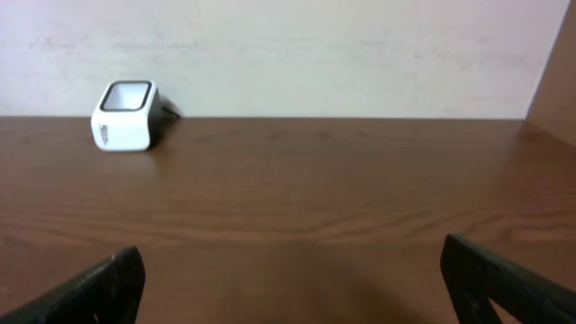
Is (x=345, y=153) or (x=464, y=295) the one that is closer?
(x=464, y=295)

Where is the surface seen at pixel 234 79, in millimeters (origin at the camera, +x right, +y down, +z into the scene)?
(-98, -156, 564)

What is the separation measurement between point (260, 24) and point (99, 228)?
40.3cm

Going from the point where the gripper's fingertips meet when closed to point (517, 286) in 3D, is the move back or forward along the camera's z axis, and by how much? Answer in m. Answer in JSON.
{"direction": "back", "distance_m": 0.031}

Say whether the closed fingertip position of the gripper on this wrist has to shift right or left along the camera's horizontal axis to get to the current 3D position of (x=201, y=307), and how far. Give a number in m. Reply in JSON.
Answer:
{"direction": "left", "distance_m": 0.073}

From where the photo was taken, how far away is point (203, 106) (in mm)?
592

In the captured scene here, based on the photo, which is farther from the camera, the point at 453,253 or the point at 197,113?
the point at 197,113

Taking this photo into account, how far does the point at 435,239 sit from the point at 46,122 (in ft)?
2.30

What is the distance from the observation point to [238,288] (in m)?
0.27

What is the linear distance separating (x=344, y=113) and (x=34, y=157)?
54.4 cm

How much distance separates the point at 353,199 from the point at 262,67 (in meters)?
0.31

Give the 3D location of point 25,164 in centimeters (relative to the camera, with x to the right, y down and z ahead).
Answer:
(-39.6, 0.6, 44.0)

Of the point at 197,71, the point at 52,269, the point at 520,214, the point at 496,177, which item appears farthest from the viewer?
the point at 197,71

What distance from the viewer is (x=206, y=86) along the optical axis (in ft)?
1.87

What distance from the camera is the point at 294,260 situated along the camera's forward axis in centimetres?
29.7

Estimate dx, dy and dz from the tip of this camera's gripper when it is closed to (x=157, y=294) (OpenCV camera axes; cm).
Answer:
(-11.6, 8.6, 16.7)

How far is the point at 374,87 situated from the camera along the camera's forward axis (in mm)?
573

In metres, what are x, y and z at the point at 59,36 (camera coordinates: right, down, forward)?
(-0.407, -0.224, 0.522)

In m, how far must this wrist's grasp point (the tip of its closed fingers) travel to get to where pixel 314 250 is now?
0.22

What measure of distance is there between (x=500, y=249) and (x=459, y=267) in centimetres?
30.3

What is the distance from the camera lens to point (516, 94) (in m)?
0.58

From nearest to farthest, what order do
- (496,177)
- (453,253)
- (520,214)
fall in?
(453,253) < (520,214) < (496,177)

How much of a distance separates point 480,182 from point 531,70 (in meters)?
0.31

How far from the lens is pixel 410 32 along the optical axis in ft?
1.71

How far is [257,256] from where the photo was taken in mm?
300

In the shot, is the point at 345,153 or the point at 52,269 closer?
the point at 52,269

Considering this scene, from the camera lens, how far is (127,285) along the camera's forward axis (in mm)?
80
